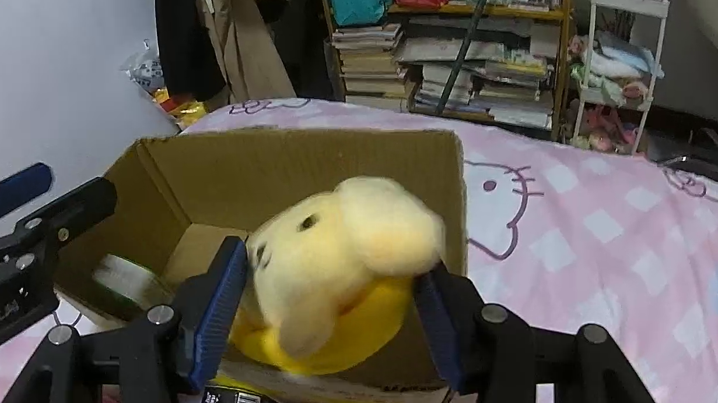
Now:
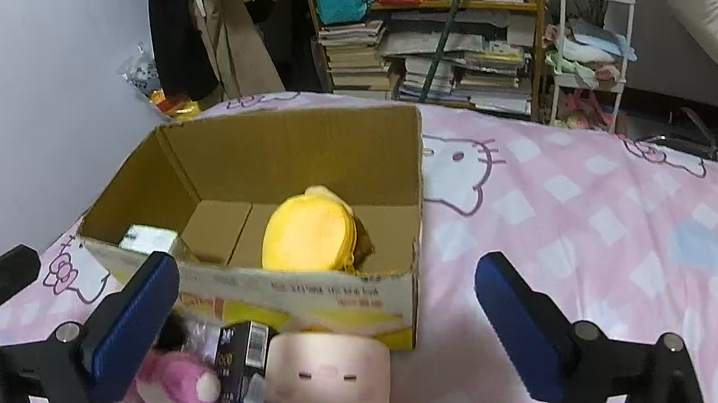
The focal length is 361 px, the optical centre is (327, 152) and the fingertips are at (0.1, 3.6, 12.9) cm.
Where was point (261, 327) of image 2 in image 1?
[251, 398]
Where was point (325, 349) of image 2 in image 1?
out of view
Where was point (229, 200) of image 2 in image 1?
[224, 225]
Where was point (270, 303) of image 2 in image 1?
[262, 382]
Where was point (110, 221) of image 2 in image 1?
[84, 246]
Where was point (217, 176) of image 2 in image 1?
[211, 198]
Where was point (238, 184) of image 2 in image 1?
[234, 209]
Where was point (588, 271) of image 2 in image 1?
[632, 328]
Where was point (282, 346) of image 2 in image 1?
out of view
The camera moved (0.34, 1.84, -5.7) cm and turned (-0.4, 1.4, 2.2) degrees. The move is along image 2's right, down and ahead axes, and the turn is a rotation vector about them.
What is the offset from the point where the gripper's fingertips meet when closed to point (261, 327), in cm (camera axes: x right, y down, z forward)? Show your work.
Match in image 1: (251, 398)
Lens distortion: too large to triangulate
Depth ≈ 22.0 cm
Right of the camera ≈ -4.4 cm
Down from the camera ≈ 11.8 cm
Offset = (right, down, depth) - fingertips = (-4.4, 11.8, 22.0) - (0.1, 3.6, 12.9) = (-4.5, 8.2, 9.1) cm
Would closing now pinch that exact spot? no
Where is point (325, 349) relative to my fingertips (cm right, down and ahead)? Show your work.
Match in image 1: out of view, so can't triangulate
Depth ≈ 19.2 cm
Right of the camera ≈ -0.1 cm
Down from the camera ≈ 11.8 cm
Offset = (right, down, depth) - fingertips = (-0.1, 11.8, 19.2) - (0.1, 3.6, 12.9) = (-0.2, 8.2, 6.3) cm
Would closing now pinch that exact spot? no
